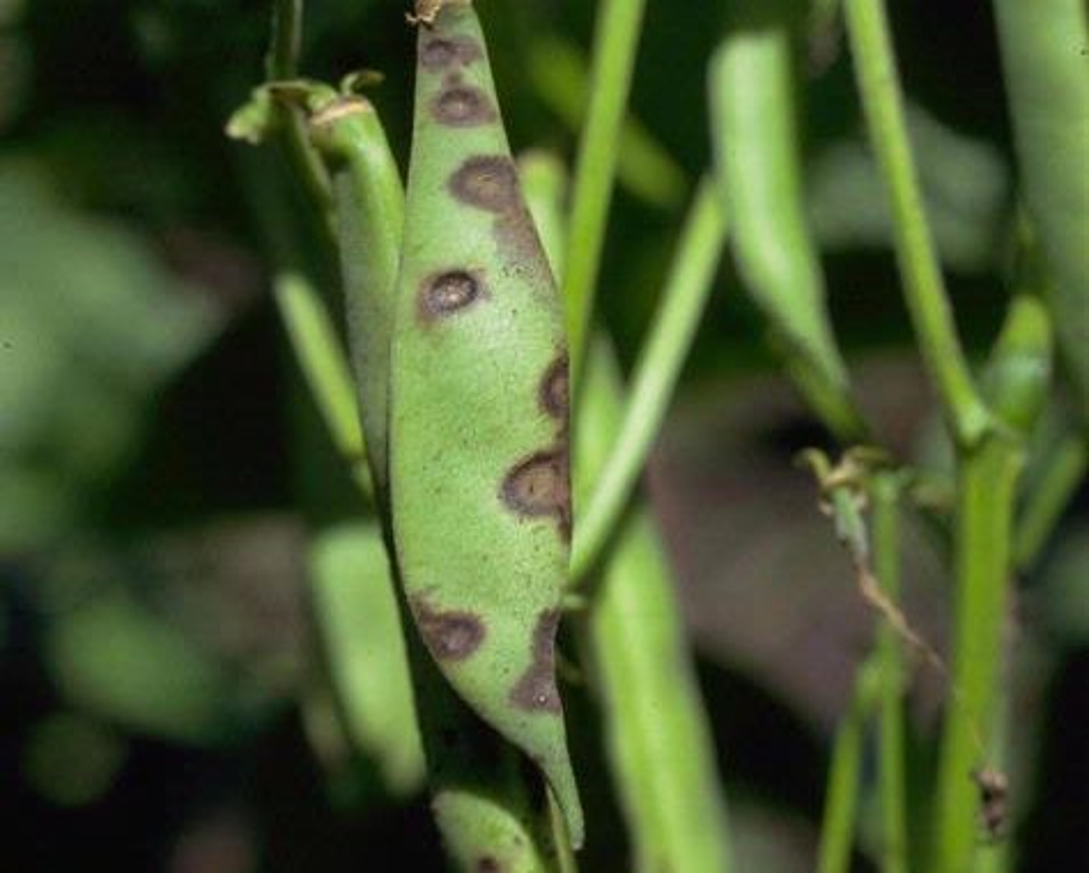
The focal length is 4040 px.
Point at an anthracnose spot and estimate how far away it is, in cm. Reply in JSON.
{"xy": [541, 669], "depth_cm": 36.4}
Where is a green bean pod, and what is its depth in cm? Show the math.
Location: (361, 244)
Opposite edges: (348, 97), (380, 497)
Size in the image = sqrt((380 - 348)^2 + (497 - 97)^2) = 401 px
Real size ≈ 3.8 cm
Depth = focal length * real size / size in the image = 4040 * 3.8 / 401 = 38.3 cm
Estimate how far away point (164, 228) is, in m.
0.547
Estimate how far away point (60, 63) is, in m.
0.519
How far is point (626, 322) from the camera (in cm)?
50.7
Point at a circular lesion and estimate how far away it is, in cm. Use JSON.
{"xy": [449, 630], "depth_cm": 36.5}
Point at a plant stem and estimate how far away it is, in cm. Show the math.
Location: (655, 373)
Opposite edges: (573, 580), (715, 194)
Size in the image = sqrt((715 - 573)^2 + (580 - 194)^2) = 411 px
Real size ≈ 4.6 cm
Depth = focal length * real size / size in the image = 4040 * 4.6 / 411 = 45.2 cm
